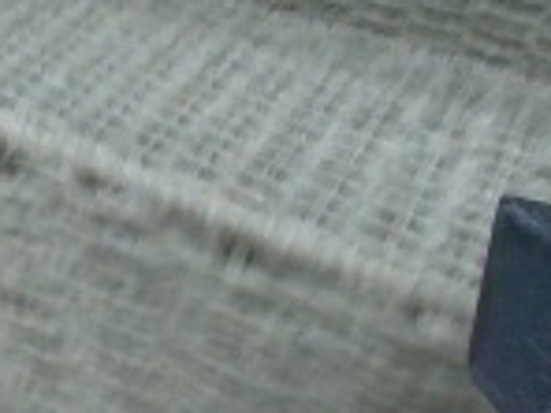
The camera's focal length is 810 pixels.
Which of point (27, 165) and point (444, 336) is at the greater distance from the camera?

point (27, 165)

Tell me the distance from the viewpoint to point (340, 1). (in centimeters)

39.3

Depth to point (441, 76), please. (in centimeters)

37.9

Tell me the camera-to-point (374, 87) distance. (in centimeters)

37.0

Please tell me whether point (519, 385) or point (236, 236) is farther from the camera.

point (236, 236)

